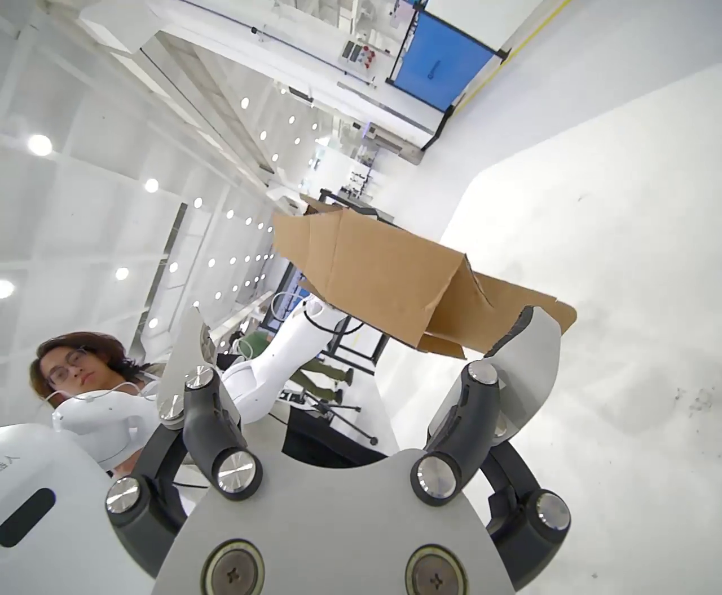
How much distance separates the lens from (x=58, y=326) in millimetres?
2948

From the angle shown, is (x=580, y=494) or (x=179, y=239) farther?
(x=179, y=239)

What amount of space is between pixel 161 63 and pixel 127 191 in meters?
1.56

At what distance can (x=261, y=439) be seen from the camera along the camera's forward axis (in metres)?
0.79

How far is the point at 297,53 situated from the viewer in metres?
3.18

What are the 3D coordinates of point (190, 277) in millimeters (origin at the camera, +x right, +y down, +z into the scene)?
(-2780, -350, 4840)

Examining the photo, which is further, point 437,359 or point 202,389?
point 437,359

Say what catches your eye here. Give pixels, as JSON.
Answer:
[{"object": "carton", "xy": [383, 272]}]

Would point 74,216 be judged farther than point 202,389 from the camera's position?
Yes

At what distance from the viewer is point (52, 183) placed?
7.970 feet

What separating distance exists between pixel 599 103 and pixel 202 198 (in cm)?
499.8

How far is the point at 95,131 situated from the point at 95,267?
5.033 feet

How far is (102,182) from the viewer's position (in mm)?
2903

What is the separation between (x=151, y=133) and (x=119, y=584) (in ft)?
14.41

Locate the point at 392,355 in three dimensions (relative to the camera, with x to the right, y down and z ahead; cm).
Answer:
(11.3, 15.0, 68.8)

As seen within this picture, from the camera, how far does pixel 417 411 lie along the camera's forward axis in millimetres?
481

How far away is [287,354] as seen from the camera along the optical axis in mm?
505

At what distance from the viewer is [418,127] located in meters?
3.61
